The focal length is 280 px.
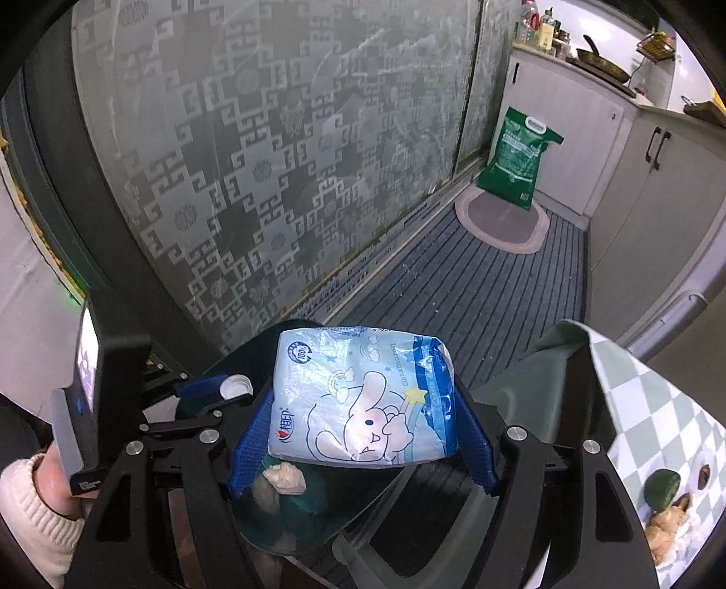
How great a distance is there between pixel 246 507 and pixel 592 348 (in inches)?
22.11

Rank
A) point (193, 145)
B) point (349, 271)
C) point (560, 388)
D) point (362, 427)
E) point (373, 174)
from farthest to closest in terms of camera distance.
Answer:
point (349, 271)
point (373, 174)
point (193, 145)
point (560, 388)
point (362, 427)

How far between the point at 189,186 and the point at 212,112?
0.080 metres

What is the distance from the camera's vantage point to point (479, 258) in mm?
815

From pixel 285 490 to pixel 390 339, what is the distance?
1.487 ft

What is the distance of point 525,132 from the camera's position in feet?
2.799

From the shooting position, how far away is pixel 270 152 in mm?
286

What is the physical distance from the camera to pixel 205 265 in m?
0.298

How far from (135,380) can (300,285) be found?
1.330 feet

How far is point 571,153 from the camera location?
0.805 metres

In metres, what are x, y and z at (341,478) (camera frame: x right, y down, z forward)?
(-0.037, 0.315, 0.434)

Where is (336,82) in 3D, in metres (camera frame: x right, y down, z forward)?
(-0.034, -0.303, 0.287)

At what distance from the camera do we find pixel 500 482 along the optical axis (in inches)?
2.43

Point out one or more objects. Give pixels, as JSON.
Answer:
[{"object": "pan", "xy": [601, 64]}]

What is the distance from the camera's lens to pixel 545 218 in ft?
3.297

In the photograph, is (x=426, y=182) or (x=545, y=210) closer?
(x=426, y=182)

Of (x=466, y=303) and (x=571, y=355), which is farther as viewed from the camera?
(x=466, y=303)

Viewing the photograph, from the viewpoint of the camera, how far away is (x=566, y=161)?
0.845 metres
